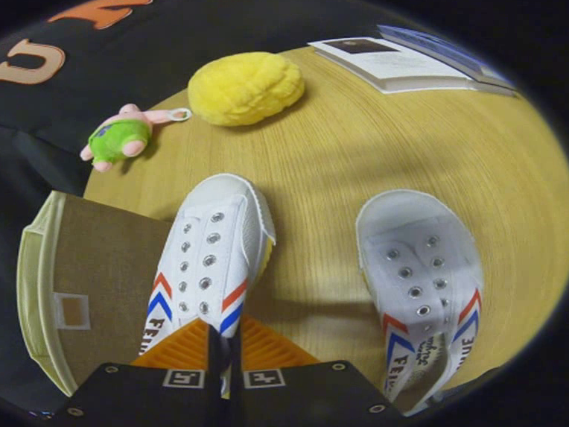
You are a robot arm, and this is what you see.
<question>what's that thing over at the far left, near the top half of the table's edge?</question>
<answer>it's a small pink and green plush toy with a loop on it.</answer>
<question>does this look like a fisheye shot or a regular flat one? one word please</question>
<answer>fisheye</answer>
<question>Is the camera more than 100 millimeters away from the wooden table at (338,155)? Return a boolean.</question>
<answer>True</answer>
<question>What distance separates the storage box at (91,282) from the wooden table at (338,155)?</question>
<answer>264 millimeters</answer>
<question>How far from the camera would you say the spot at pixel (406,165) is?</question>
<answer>207 millimeters</answer>
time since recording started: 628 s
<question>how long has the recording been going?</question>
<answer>628 seconds</answer>
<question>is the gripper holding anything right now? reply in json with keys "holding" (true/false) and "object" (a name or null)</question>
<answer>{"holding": false, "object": null}</answer>
